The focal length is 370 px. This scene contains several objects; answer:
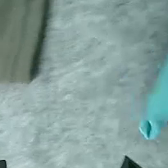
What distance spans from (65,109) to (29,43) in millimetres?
51

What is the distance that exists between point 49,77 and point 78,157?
58mm

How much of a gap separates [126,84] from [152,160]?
0.053 meters

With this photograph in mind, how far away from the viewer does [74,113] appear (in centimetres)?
25.4

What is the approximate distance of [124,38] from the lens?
0.821ft

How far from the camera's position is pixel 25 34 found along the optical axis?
24.7 centimetres

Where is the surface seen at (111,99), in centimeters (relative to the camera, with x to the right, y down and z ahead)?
(1.8, 1.0, 25.1)

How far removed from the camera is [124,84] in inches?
9.83

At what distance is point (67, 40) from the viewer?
0.255 meters

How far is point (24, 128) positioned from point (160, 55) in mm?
104

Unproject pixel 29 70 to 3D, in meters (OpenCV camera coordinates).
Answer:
(-0.036, -0.009, 0.243)

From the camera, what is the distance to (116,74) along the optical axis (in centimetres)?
25.0

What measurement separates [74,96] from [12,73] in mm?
45

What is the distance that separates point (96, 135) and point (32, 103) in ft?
0.163

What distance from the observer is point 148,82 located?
0.814 ft

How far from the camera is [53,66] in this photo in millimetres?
256

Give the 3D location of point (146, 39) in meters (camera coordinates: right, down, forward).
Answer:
(0.039, -0.028, 0.249)

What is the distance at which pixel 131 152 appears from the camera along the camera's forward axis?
9.76 inches
